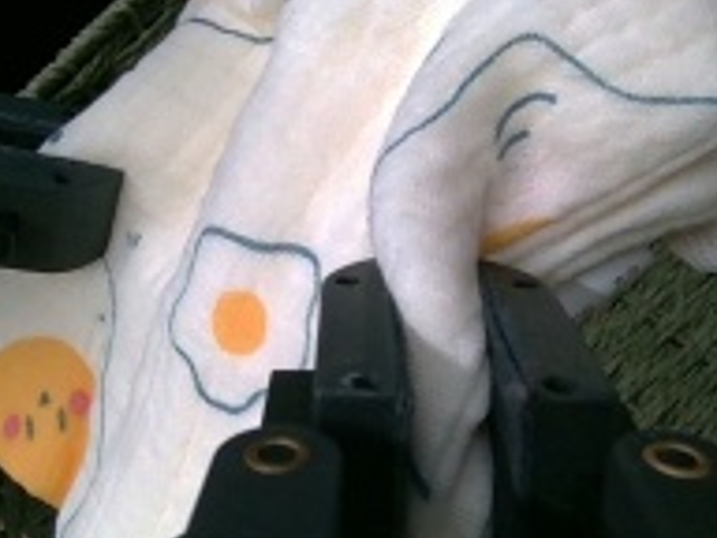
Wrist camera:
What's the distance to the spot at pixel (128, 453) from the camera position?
124 mm
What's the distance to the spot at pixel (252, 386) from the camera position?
108 mm
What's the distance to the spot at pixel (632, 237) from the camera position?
105 mm
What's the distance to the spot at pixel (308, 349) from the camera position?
105 mm
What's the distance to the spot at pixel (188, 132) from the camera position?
155 mm
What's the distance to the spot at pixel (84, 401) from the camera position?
160 mm
